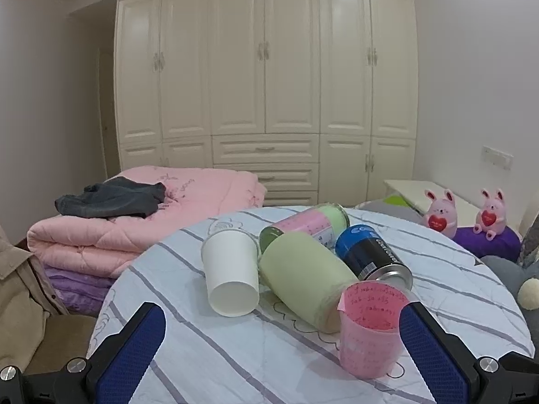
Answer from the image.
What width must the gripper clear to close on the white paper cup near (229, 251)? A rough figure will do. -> approximately 6 cm
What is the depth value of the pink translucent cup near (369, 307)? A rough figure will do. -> approximately 24 cm
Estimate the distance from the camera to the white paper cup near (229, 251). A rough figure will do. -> approximately 30 cm
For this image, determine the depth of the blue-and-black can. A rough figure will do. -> approximately 31 cm
